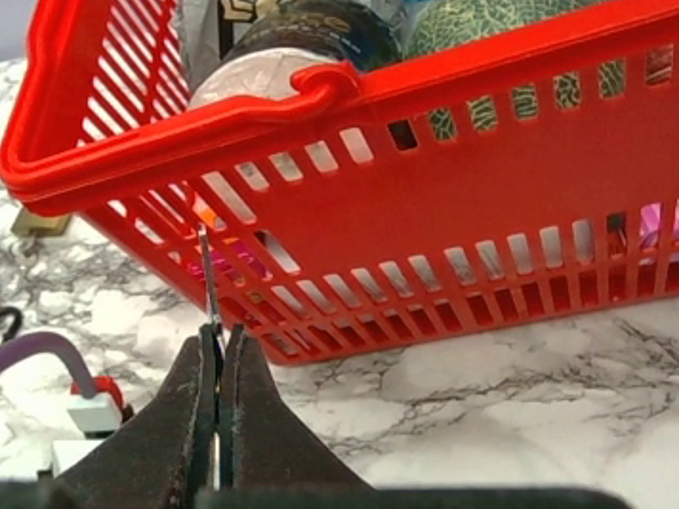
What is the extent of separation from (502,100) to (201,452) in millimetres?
224

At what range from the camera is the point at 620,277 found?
0.413m

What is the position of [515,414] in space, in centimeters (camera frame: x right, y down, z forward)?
(9.7, 8.9, 43.0)

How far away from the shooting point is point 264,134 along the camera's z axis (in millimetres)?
275

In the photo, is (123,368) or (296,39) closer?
(296,39)

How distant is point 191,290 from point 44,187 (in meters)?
0.116

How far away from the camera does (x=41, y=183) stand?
0.291 meters

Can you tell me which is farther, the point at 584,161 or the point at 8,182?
the point at 584,161

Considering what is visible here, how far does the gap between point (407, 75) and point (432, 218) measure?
98 millimetres

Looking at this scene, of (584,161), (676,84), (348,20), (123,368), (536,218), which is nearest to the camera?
(676,84)

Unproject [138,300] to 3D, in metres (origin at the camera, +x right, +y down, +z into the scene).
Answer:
(-0.157, 0.036, 0.571)

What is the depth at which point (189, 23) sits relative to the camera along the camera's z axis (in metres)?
0.432

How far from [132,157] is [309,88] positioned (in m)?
0.074

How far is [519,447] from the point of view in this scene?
41.9cm

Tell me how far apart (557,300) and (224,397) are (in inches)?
13.81

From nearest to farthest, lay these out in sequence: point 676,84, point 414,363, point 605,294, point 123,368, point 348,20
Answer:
point 676,84
point 348,20
point 605,294
point 414,363
point 123,368

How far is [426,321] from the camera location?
1.467 feet

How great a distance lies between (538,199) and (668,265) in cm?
10.1

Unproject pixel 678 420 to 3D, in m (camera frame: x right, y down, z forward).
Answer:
(0.172, 0.085, 0.402)

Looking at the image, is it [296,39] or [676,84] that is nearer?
[676,84]

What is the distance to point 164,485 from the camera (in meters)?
0.076

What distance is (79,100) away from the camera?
1.180 feet

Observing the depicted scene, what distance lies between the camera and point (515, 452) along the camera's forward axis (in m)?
0.417
